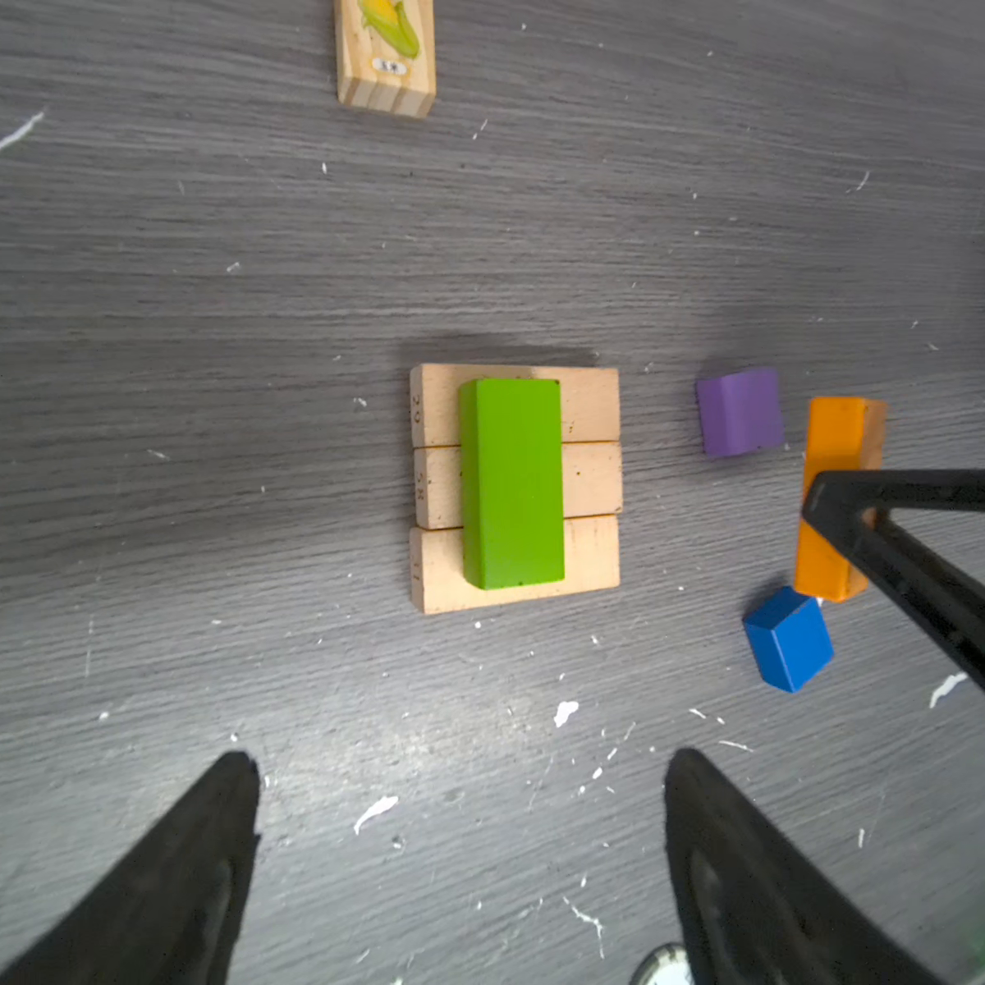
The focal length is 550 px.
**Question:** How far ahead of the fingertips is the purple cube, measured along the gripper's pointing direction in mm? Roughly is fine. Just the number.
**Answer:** 142

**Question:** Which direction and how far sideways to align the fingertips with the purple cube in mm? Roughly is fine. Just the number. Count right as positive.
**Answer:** 117

